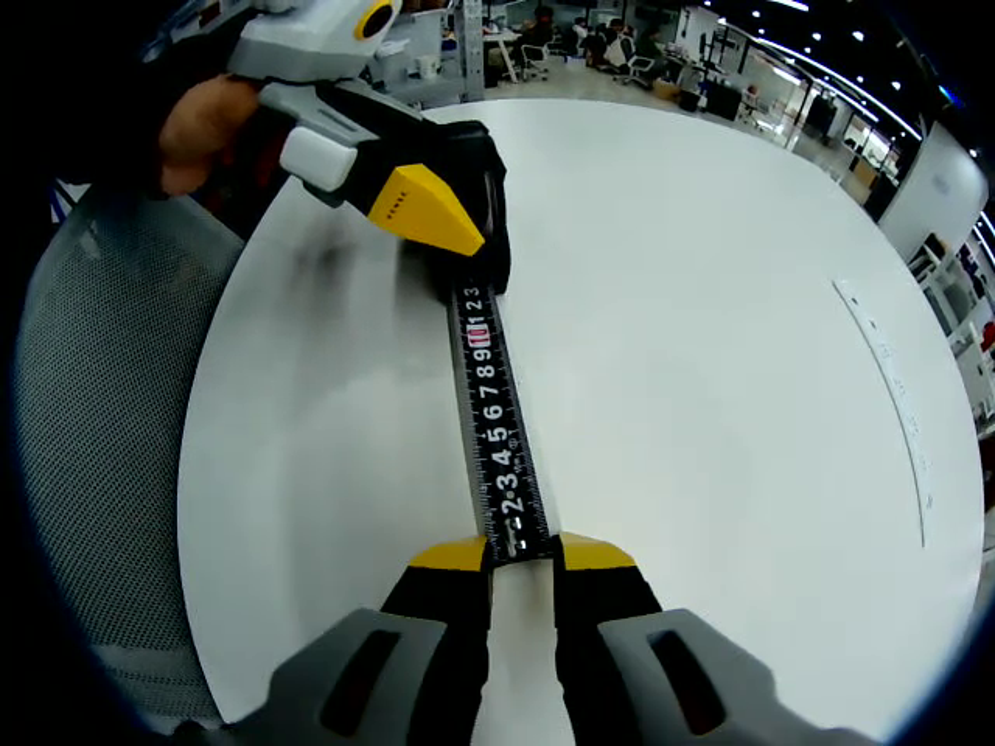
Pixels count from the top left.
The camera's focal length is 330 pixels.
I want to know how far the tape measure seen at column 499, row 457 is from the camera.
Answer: 0.126 meters.
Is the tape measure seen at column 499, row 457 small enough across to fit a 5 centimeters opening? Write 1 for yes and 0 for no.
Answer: 1
